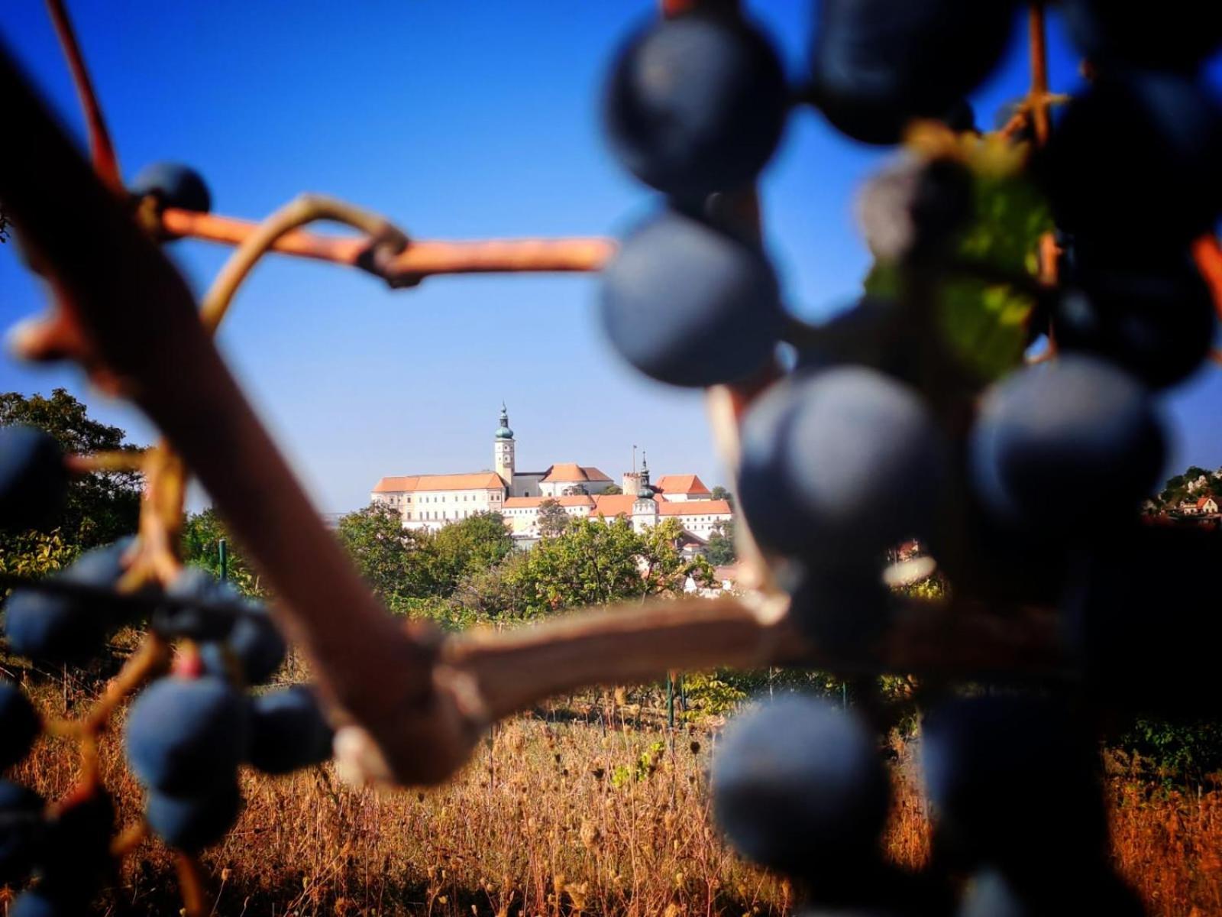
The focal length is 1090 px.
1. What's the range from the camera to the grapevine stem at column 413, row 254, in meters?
0.105
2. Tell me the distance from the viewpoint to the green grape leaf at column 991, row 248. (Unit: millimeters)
104
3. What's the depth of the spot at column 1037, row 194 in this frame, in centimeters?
10.4
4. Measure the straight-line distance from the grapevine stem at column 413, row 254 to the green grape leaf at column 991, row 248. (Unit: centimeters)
5.5
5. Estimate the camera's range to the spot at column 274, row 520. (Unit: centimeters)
9.8
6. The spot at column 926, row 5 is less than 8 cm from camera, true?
no
